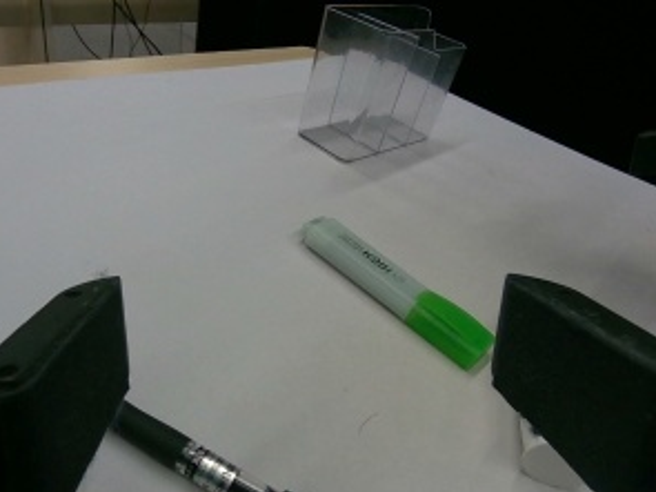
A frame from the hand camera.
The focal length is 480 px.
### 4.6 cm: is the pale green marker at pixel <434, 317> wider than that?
Nope

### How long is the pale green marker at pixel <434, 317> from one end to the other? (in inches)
4.6

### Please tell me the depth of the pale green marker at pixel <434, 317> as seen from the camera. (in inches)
9.5

